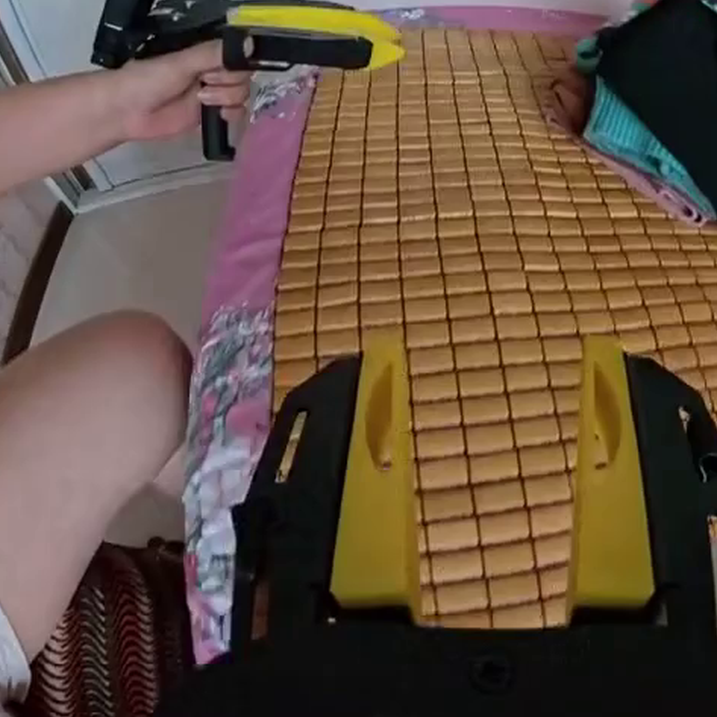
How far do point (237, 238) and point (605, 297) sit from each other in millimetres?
328

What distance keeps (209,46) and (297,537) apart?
11.15 inches

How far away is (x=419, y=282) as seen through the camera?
33.0 centimetres

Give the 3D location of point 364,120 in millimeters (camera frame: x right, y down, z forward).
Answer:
(-6, -250, 420)

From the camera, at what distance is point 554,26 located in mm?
473

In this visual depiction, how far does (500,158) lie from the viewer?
0.37 m

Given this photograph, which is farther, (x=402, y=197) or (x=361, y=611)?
(x=402, y=197)

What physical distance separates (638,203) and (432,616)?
399mm

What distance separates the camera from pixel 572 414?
274mm

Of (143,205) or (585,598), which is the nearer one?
(585,598)

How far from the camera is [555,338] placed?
0.29 meters

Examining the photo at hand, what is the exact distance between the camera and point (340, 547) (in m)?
0.07

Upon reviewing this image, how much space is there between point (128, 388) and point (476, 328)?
273 mm

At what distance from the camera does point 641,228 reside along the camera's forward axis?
0.32m

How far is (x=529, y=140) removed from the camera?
14.95 inches

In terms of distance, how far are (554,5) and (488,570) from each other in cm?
75.9

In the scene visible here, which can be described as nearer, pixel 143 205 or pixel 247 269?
pixel 247 269

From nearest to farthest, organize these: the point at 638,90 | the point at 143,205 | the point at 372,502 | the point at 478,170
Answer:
1. the point at 372,502
2. the point at 638,90
3. the point at 478,170
4. the point at 143,205

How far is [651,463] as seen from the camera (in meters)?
0.07

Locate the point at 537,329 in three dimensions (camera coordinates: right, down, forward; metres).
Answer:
(0.132, -0.021, 0.300)

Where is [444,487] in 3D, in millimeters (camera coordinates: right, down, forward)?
(53, 85, 270)

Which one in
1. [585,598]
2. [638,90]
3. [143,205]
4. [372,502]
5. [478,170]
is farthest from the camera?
[143,205]
